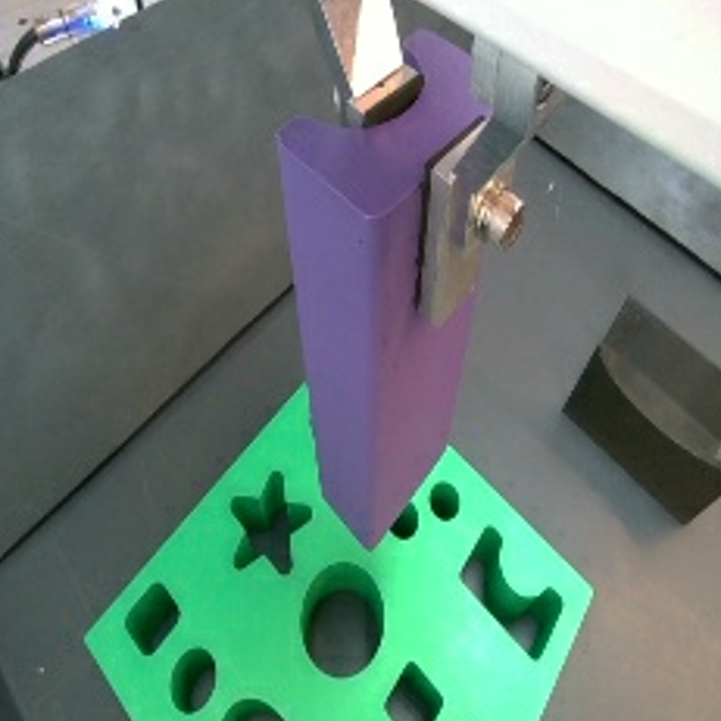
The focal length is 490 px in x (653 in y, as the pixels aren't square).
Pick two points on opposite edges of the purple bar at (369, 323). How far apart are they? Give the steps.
True span ~ 15.2 cm
Edges: (356, 534), (382, 126)
Span in the image = sqrt((382 - 356)**2 + (534 - 126)**2) = 409 px
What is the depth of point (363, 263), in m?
0.127
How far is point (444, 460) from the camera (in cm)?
35.7
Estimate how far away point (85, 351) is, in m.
0.359
